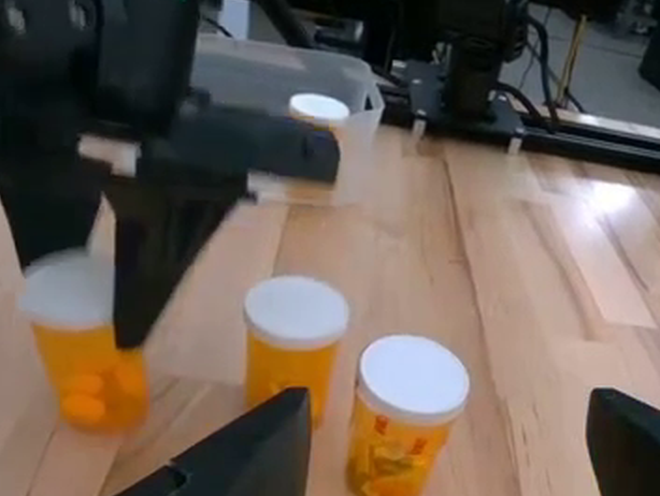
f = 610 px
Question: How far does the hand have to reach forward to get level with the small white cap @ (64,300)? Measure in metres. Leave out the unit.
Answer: 0.128

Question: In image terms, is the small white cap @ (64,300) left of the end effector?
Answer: Yes.

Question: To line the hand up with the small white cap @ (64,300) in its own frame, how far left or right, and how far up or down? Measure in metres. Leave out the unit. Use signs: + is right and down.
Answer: [-0.143, 0.025]

